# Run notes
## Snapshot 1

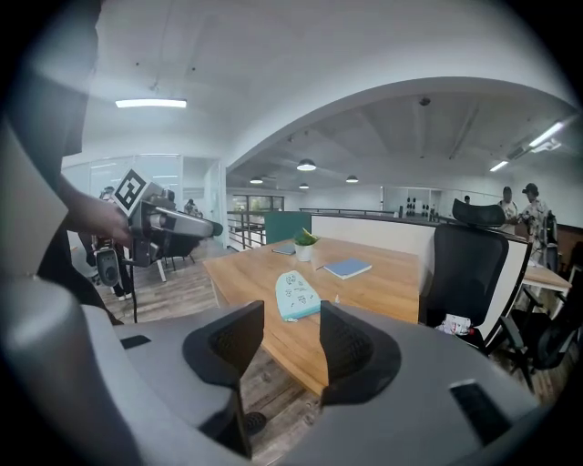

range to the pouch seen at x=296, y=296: 0.41 m.
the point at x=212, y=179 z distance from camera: 3.28 m.
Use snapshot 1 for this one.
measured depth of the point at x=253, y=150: 2.28 m.
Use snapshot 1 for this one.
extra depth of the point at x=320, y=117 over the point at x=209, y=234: 1.14 m.
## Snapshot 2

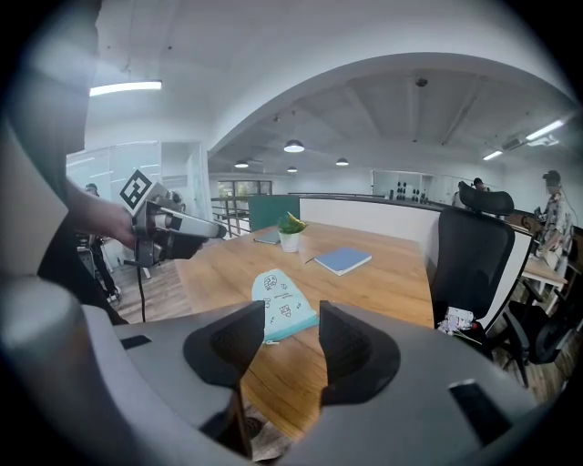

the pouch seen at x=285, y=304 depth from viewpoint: 0.30 m.
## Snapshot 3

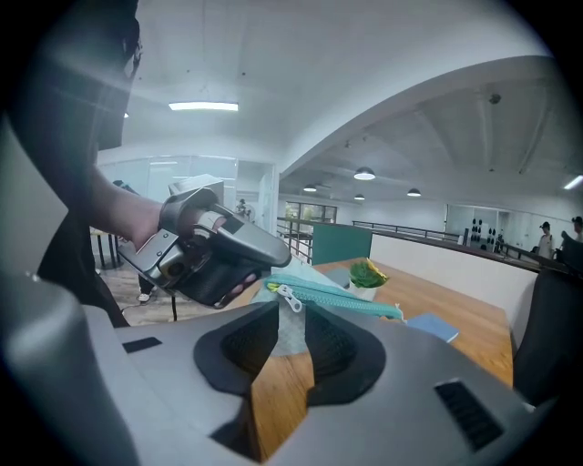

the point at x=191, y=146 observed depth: 2.39 m.
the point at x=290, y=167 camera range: 2.82 m.
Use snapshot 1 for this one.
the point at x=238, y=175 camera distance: 4.77 m.
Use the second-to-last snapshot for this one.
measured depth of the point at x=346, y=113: 2.95 m.
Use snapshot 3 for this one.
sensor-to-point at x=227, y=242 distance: 0.13 m.
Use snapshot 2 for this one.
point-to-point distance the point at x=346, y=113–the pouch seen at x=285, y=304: 4.65 m.
